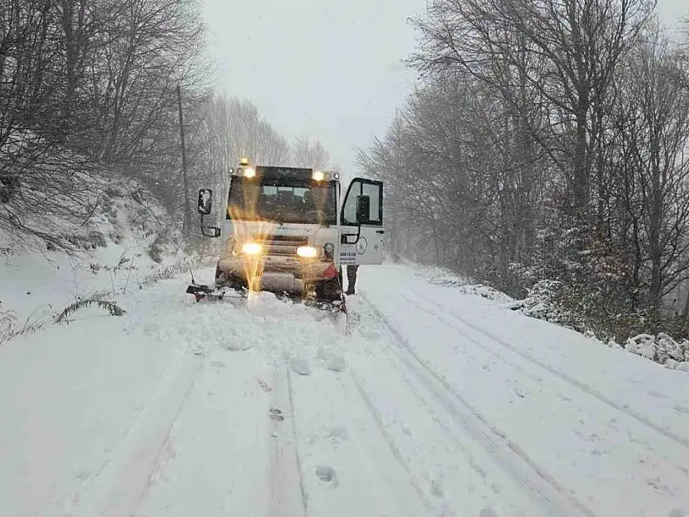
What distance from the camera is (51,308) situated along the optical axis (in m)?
7.80

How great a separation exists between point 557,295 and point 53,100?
1100cm

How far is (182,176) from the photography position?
96.8 feet

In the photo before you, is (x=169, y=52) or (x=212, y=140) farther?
(x=212, y=140)

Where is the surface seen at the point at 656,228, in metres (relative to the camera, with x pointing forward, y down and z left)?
(14.35, -0.84, -8.83)

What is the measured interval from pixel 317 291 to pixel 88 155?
25.2ft

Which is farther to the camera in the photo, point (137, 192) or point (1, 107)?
point (137, 192)

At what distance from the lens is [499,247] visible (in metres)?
19.9

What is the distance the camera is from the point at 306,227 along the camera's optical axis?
793cm

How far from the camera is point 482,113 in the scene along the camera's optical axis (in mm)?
19335

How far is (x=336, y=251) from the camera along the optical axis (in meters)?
8.12

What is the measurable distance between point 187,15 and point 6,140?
1635 cm

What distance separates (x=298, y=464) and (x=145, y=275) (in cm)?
1198

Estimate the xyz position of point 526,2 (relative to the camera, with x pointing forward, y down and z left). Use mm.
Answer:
(14784, -7599, -5371)

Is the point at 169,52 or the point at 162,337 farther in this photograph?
the point at 169,52

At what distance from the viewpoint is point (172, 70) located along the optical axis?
2235cm

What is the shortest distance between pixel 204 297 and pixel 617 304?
29.3 feet

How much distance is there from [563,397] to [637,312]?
695 centimetres

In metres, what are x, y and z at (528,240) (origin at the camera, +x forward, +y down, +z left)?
(17.83, -0.65, -6.57)

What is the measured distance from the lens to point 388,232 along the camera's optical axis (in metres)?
52.5

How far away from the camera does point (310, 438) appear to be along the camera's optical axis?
3285 mm

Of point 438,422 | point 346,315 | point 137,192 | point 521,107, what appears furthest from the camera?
point 137,192

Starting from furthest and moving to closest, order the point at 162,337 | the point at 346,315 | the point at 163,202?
the point at 163,202 > the point at 346,315 > the point at 162,337
